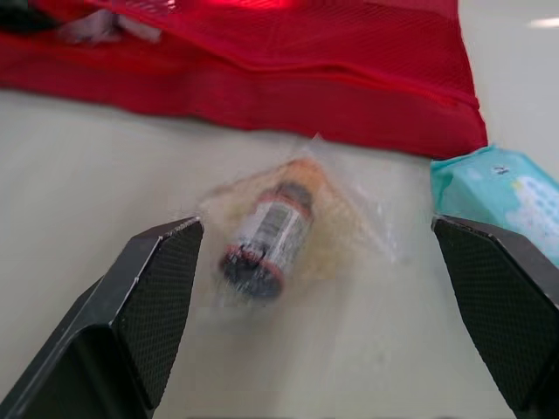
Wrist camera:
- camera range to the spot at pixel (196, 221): 3.9 inches
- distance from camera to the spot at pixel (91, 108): 7.3 inches
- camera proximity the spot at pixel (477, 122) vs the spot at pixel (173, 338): the spot at pixel (173, 338)
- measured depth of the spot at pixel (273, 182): 6.0 inches
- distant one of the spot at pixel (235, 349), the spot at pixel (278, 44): the spot at pixel (278, 44)
